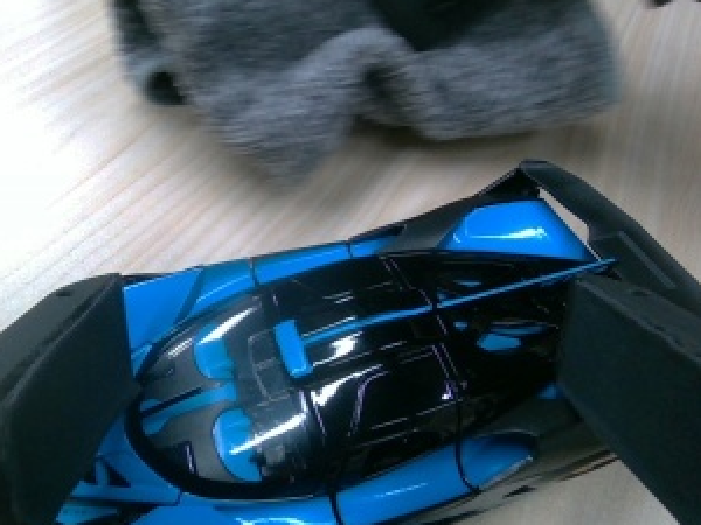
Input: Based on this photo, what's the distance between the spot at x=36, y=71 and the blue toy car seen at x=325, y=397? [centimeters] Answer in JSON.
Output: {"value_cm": 19}
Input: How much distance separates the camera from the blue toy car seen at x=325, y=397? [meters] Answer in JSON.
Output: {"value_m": 0.09}
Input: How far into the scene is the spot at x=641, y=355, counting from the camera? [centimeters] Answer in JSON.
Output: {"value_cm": 8}
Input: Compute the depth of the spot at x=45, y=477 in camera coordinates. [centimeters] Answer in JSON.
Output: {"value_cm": 6}
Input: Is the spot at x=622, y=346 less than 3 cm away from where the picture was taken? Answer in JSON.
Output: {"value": false}
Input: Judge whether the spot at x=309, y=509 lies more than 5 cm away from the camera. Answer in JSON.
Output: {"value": true}
